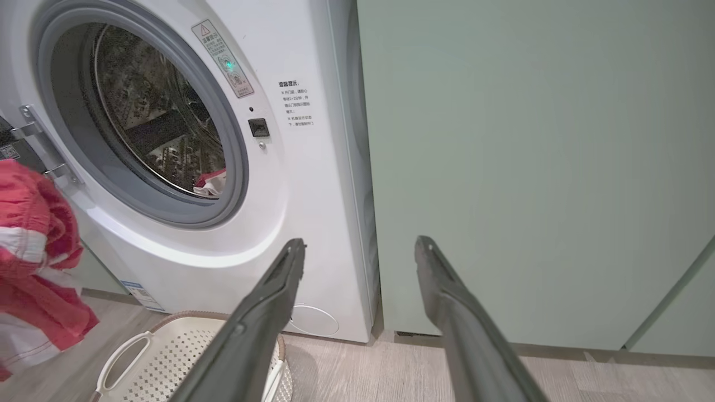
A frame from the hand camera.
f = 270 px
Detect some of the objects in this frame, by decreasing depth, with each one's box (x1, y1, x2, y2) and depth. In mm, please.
white washing machine: [0, 0, 378, 342], 709 mm
light green cabinet: [71, 245, 128, 294], 649 mm
red and white garment: [193, 169, 226, 197], 548 mm
white laundry basket: [92, 311, 293, 402], 544 mm
light green cabinet: [358, 0, 715, 349], 276 mm

